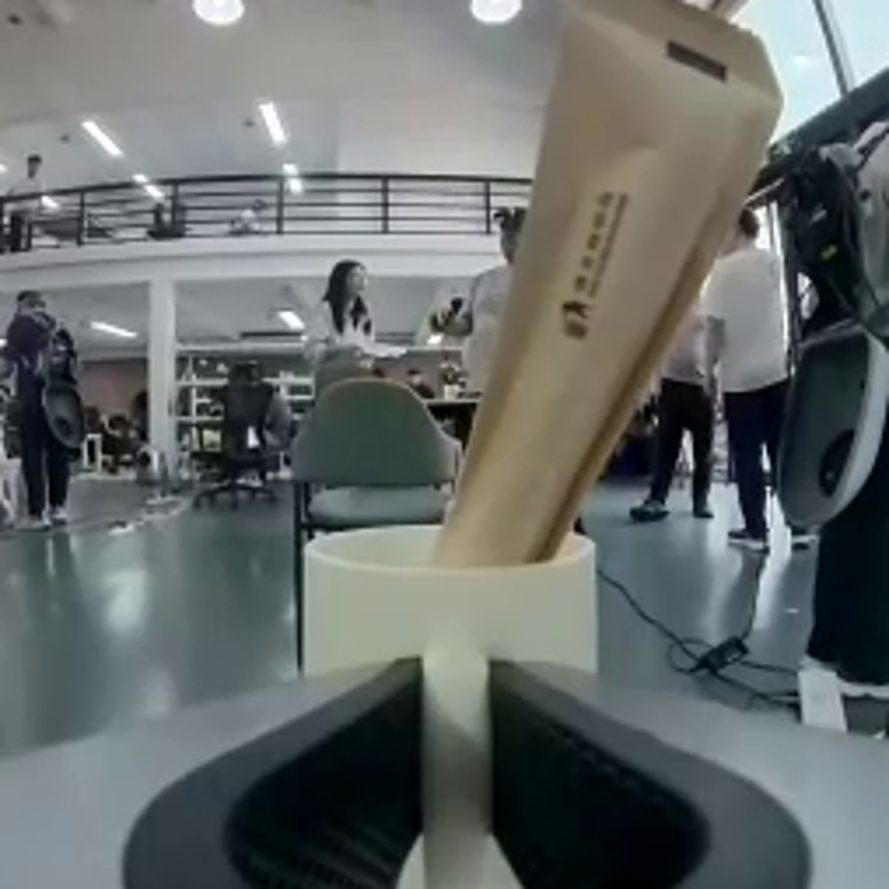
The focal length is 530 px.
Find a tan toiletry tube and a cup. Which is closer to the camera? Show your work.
Tan toiletry tube: at (663, 96), depth ≈ 8.9 cm
Cup: at (376, 593), depth ≈ 11.1 cm
Depths: 8.9 < 11.1
Closer: tan toiletry tube
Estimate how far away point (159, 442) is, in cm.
537.6
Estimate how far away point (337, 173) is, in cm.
613.0
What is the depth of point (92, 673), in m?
1.224
